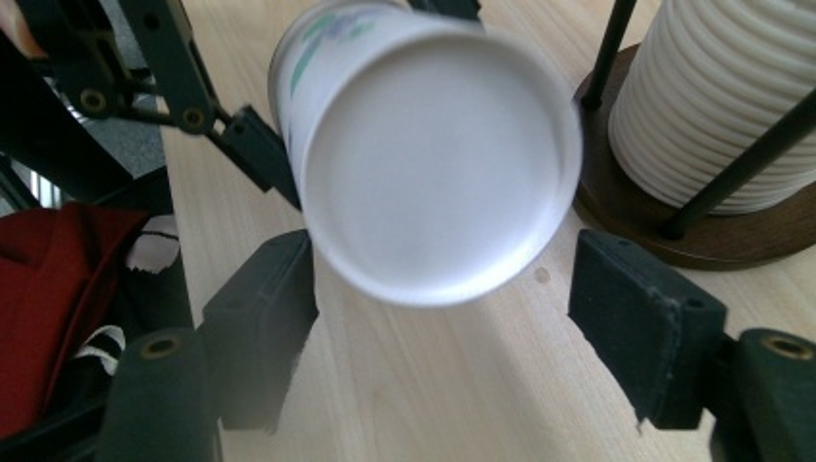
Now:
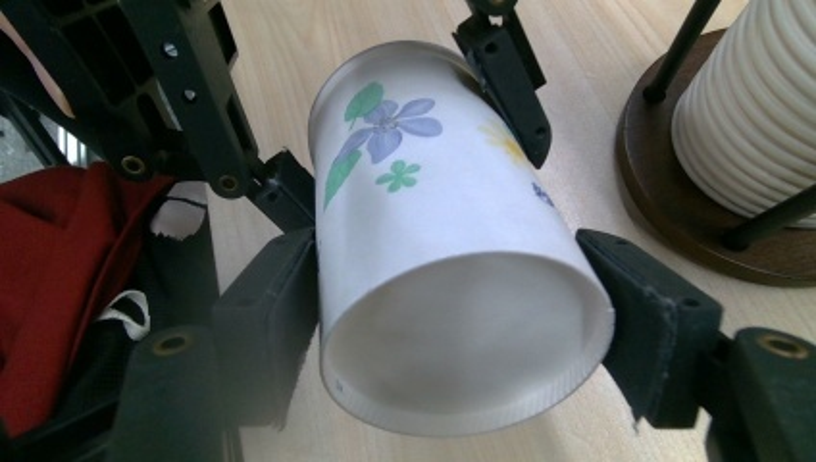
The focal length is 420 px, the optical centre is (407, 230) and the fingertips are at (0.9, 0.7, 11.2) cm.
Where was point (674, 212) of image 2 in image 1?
[616, 210]
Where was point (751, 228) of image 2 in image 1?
[683, 217]
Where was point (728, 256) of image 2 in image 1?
[667, 246]
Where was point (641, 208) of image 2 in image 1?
[589, 209]
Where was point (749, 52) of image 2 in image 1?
[666, 54]
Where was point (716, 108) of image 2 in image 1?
[645, 107]
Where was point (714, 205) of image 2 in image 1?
[651, 199]
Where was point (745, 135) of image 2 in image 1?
[670, 129]
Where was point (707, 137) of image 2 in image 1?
[639, 135]
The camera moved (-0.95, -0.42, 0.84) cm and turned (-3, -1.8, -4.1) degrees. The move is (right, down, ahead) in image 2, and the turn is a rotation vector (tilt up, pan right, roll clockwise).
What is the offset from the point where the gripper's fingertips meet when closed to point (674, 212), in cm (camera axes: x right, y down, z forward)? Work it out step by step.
In image 1: (616, 210)
Lens distortion: small
Without the rotation = (616, 210) rotated by (3, 1.8, 4.1) degrees = (635, 203)
Shift in x = 635 - 674 = -39 px
Pixels from centre = 635 - 407 = 228 px
Depth = (focal length * move right - pixels from centre * move ahead) / shift = (420 * (-0.95) - 228 * 0.84) / (-39) = (-399 - 191.52) / (-39) = -590.52 / (-39) = 15.1 cm
Right of the camera = (x - centre x) * depth / focal length = (674 - 407) * 15.1 / 420 = 9.6 cm
Down from the camera = (y - centre y) * depth / focal length = (212 - 230) * 15.1 / 420 = -0.6 cm
Offset = (right, down, depth) - fingertips = (9.6, -0.6, 15.1) - (0.9, 0.7, 11.2) = (8.7, -1.3, 3.9) cm
Would closing now pinch that exact spot? no
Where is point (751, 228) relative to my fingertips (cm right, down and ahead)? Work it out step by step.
In image 1: (683, 217)
Lens distortion: small
Without the rotation = (683, 217) rotated by (3, 1.8, 4.1) degrees = (704, 215)
Shift in x = 704 - 751 = -47 px
Pixels from centre = 704 - 407 = 297 px
Depth = (focal length * move right - pixels from centre * move ahead) / shift = (420 * (-0.95) - 297 * 0.84) / (-47) = (-399 - 249.48) / (-47) = -648.48 / (-47) = 13.8 cm
Right of the camera ≈ 11.5 cm
Down from the camera ≈ -0.1 cm
Offset = (right, down, depth) - fingertips = (11.5, -0.1, 13.8) - (0.9, 0.7, 11.2) = (10.6, -0.8, 2.6) cm
Would closing now pinch that exact spot? no
